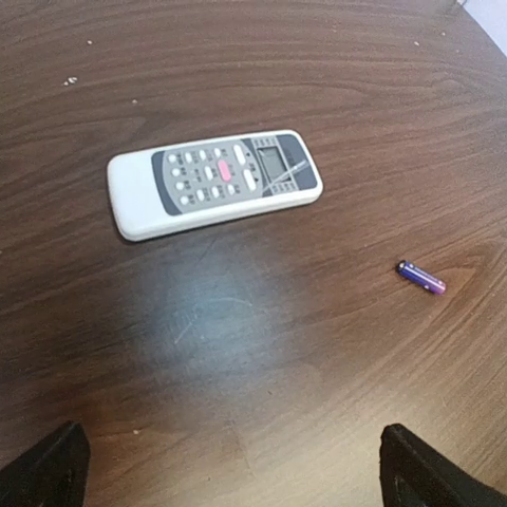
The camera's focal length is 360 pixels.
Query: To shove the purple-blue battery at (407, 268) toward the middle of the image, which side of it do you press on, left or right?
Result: right
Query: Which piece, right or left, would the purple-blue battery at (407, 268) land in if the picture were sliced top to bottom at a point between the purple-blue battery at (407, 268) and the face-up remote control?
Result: right
